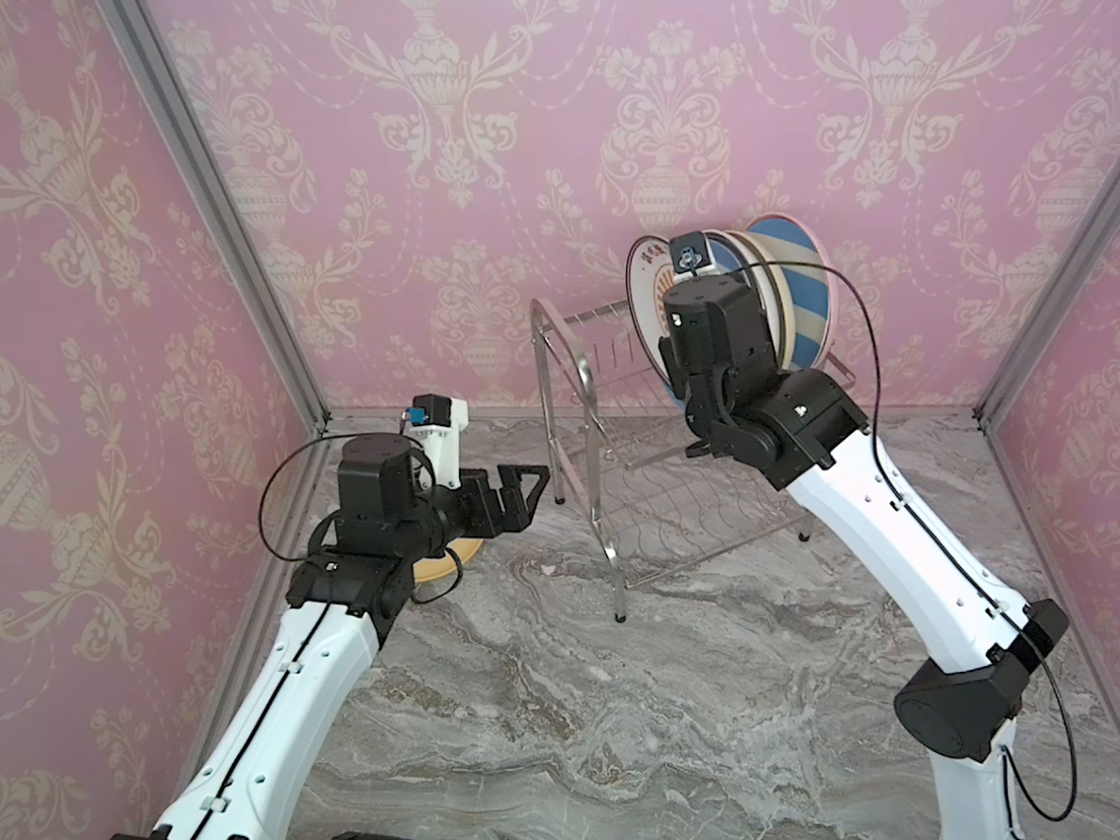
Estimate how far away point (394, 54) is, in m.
0.833
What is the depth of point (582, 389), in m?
0.732
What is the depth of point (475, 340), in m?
1.152
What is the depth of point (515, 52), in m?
0.825
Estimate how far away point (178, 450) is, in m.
0.904
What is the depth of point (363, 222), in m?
1.001
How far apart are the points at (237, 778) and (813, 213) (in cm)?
93.2
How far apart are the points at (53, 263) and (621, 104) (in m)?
0.645
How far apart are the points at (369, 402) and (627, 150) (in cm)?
65.1
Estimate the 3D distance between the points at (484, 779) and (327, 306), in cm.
74.7
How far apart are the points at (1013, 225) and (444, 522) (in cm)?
89.0
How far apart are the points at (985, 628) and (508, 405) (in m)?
0.950
